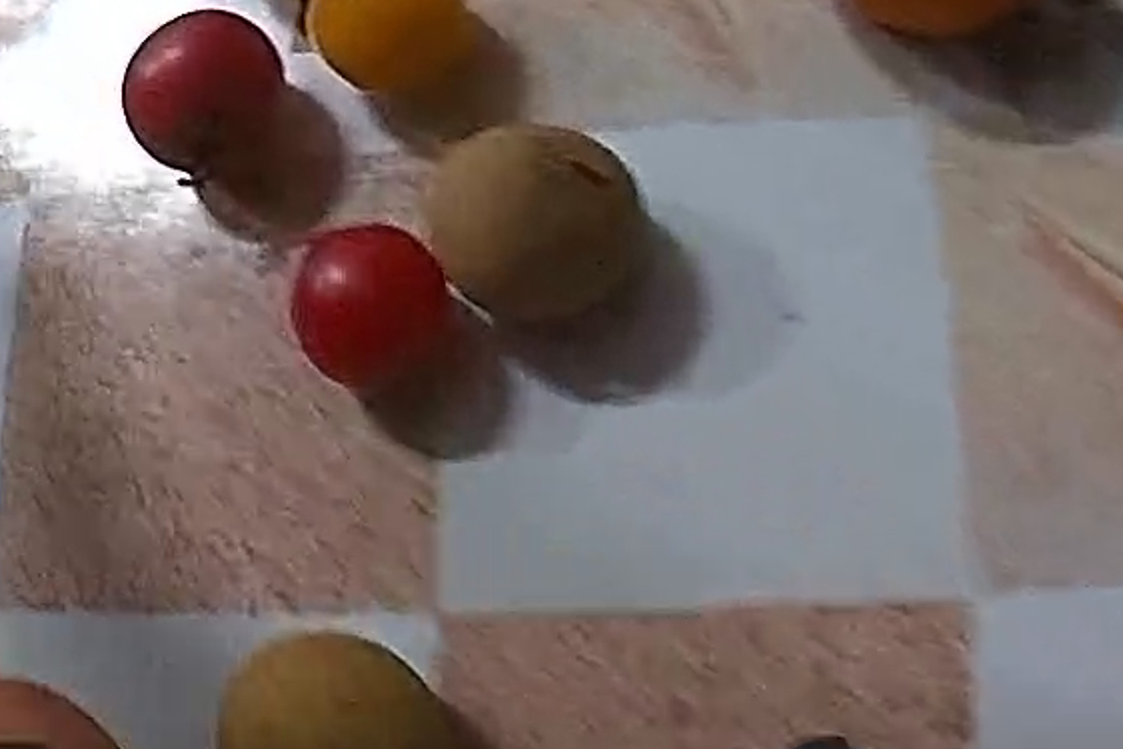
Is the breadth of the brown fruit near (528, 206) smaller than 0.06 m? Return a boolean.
true
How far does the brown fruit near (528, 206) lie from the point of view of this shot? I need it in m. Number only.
0.138
